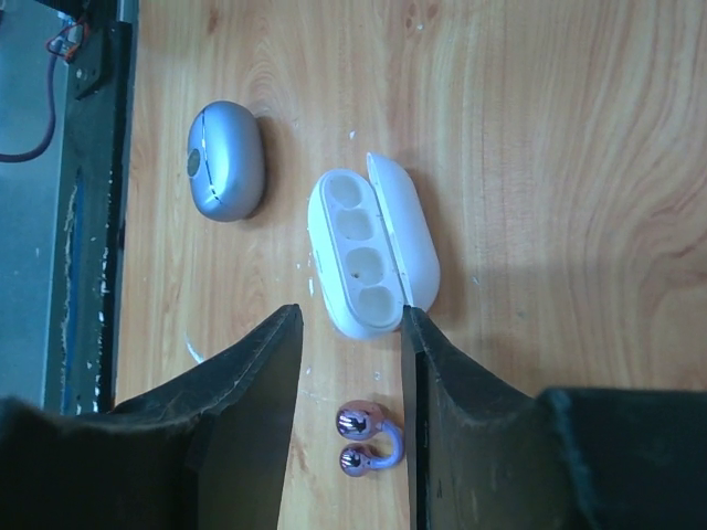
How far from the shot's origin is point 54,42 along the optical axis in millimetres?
513

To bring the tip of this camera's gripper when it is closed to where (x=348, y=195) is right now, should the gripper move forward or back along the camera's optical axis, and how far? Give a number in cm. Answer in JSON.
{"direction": "forward", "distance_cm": 2.9}

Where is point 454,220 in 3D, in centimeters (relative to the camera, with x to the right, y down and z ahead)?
(3.7, -1.6, 17.1)

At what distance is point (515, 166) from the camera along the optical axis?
156 millimetres

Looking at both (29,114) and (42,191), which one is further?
(29,114)

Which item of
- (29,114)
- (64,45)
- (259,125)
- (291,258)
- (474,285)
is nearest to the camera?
(474,285)

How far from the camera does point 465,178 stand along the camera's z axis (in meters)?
0.169

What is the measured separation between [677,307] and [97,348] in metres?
0.400

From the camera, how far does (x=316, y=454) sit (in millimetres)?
209

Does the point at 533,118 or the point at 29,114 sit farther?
the point at 29,114

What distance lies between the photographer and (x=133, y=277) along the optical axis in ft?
1.153

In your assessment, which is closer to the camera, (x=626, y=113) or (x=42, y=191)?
(x=626, y=113)

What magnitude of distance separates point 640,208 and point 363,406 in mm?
116

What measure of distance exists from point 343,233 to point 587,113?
0.088 metres

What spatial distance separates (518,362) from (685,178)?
0.231 ft

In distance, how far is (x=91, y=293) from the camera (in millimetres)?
406

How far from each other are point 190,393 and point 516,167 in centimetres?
12.4

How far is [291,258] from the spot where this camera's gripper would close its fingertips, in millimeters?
88

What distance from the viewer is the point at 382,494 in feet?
0.599

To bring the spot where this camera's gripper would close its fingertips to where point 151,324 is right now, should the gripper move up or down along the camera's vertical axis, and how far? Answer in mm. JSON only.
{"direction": "down", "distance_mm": 23}

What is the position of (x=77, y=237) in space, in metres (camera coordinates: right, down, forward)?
(-0.249, -0.025, 0.433)

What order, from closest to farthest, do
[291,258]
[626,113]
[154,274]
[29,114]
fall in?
[626,113]
[291,258]
[154,274]
[29,114]

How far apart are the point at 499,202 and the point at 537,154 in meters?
0.019

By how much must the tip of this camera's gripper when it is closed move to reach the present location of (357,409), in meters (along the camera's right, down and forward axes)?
(0.004, 0.037, 0.030)

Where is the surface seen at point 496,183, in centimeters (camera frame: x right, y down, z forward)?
(4.9, -2.8, 16.1)

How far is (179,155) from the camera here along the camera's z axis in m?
0.318

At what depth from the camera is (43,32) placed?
58.0 cm
